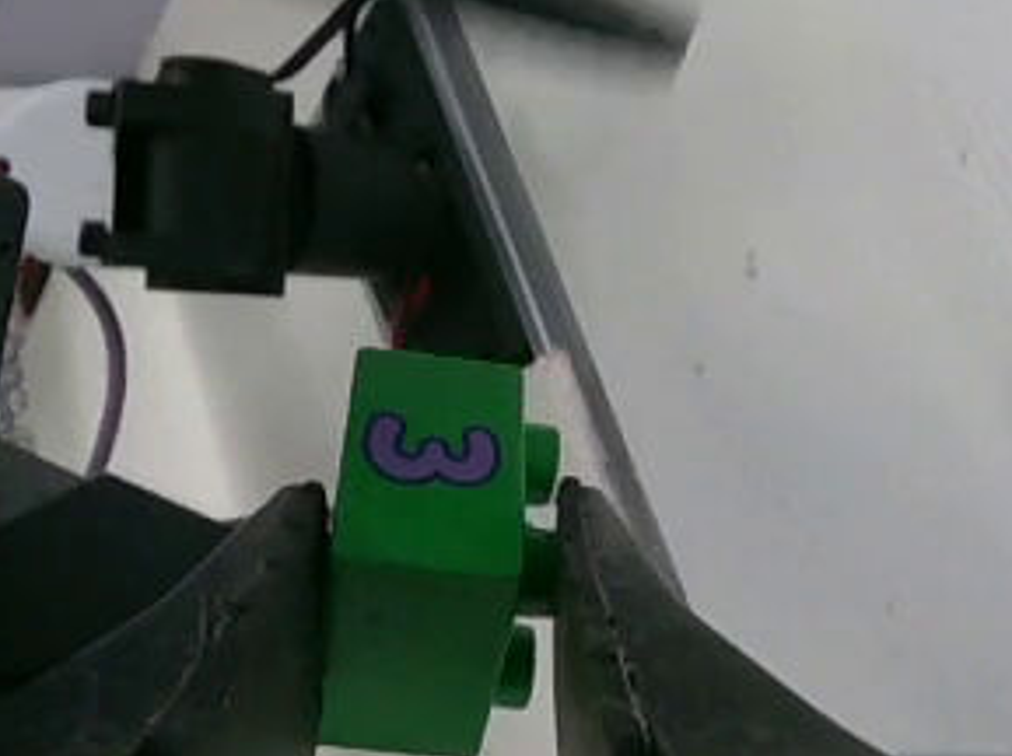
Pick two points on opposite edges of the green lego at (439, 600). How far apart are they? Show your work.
Actual span ≈ 4.4 cm
Edge pixels: (431, 755), (453, 361)
Apparent span = sqrt((453 - 431)^2 + (755 - 361)^2) = 395 px
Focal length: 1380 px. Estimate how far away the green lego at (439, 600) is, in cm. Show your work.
Distance = focal length * actual span / apparent span = 1380 * 4.4 / 395 = 15.4 cm
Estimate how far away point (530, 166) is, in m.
0.541
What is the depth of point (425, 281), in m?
0.580
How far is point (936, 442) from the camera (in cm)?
37.6
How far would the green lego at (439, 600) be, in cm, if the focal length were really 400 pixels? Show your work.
Distance = focal length * actual span / apparent span = 400 * 4.4 / 395 = 4.5 cm
